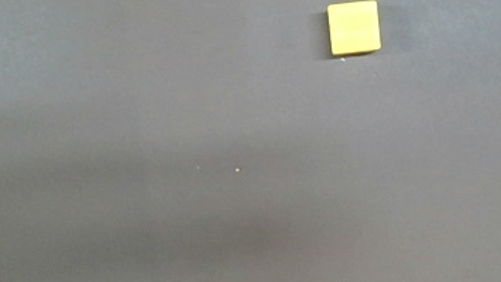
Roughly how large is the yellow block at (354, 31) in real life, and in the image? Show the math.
True size ~ 5.1 cm
Edges: (351, 1), (357, 52)
Apparent size = sqrt((357 - 351)**2 + (52 - 1)**2) = 51 px
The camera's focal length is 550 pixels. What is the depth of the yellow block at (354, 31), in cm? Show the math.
Depth = focal length * true size / apparent size = 550 * 5.1 / 51 = 55.0 cm
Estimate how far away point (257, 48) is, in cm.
60.2
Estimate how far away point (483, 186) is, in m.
0.623
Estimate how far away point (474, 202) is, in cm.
62.6
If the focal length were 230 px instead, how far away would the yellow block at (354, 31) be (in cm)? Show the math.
Depth = focal length * true size / apparent size = 230 * 5.1 / 51 = 23.0 cm
